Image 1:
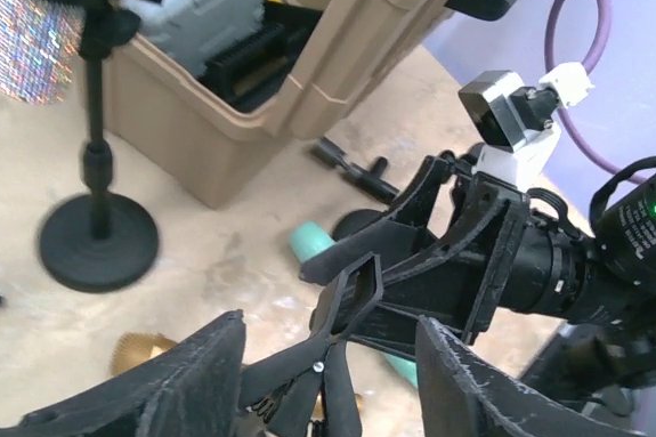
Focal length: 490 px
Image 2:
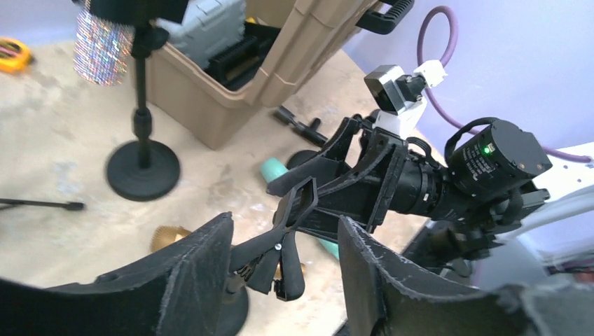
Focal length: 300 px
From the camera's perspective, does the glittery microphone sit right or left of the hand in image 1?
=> left
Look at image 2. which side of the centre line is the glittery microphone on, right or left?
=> left
